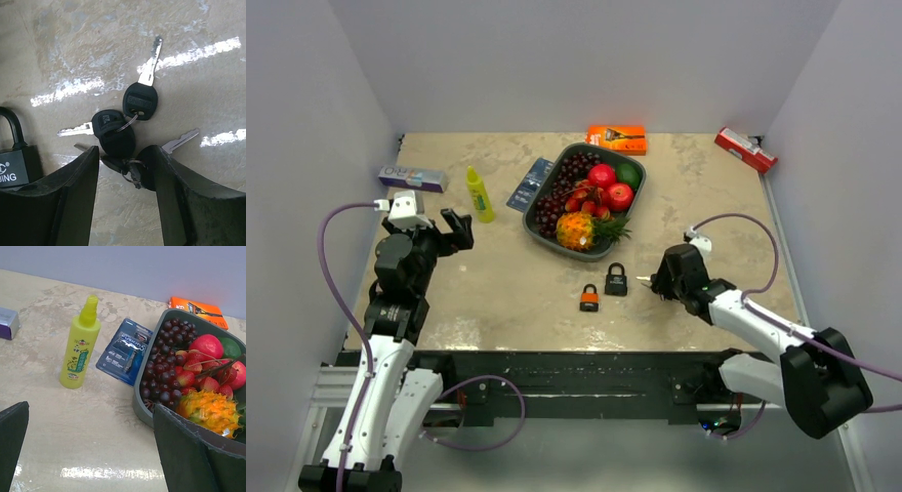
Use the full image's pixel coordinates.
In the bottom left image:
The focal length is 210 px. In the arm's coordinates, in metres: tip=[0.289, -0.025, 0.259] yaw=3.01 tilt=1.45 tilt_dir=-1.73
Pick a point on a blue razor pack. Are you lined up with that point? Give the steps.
Blue razor pack: pixel (126, 351)
Spot straight below the gripper: (61, 471)
Gap right in the image ≈ 0.126 m
Gap up in the image ≈ 0.269 m
Image right, in the arm's axes = (cos(yaw), sin(yaw)) = (cos(3.01), sin(3.01)) = (-0.991, 0.131)
Image up, in the arm's axes = (-sin(yaw), cos(yaw)) = (-0.131, -0.991)
Move = gap right · image right + gap up · image up = 0.126 · (-0.991, 0.131) + 0.269 · (-0.131, -0.991) = (-0.160, -0.250) m
Target = tip + move = (0.289, -0.025) + (-0.160, -0.250) = (0.129, -0.275) m
Distance to move = √((-0.160)² + (-0.250)²) = 0.297 m
Lined up (within 0.02 m)? 0.297 ≥ 0.02, so no
